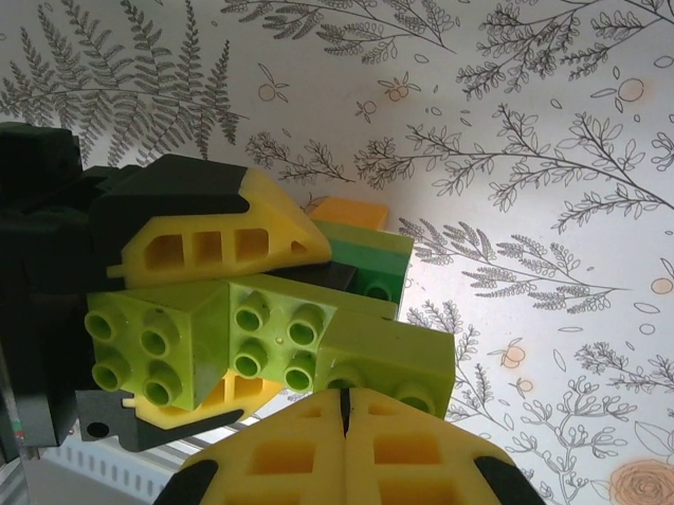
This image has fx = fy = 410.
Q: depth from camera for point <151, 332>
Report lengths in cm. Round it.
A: 11 cm.
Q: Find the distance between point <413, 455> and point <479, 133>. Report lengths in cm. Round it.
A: 15 cm.
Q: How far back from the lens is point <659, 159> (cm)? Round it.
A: 17 cm.
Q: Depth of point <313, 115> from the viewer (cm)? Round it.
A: 20 cm.
